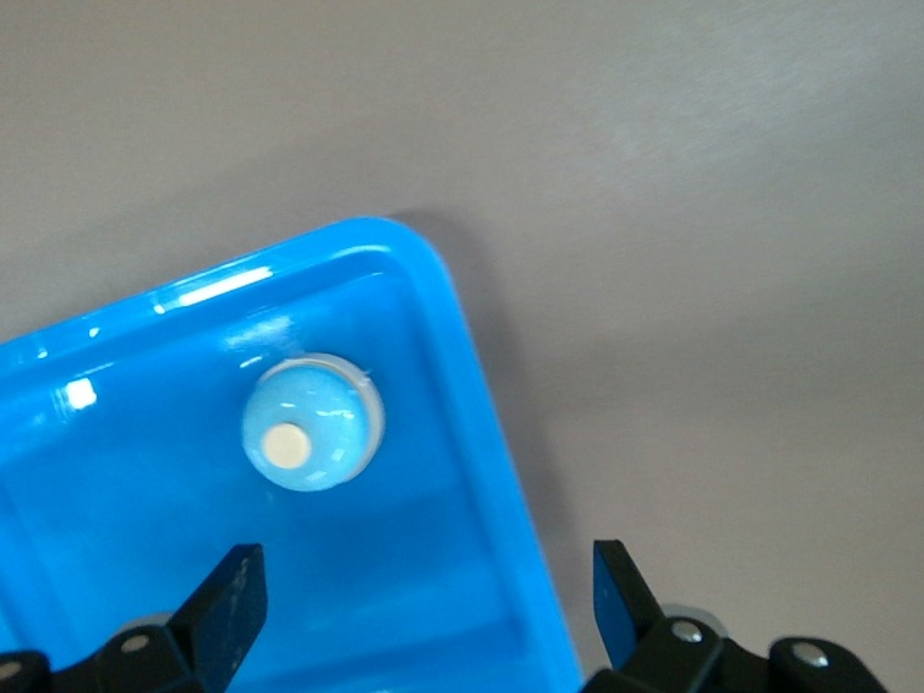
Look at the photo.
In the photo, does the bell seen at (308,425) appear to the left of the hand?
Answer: yes
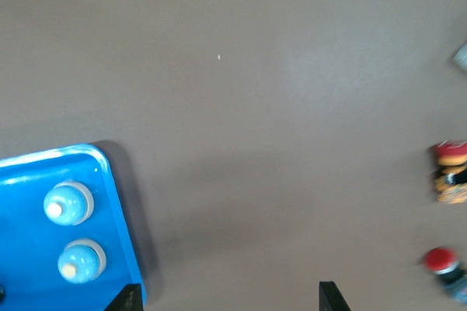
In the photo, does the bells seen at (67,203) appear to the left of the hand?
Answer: yes
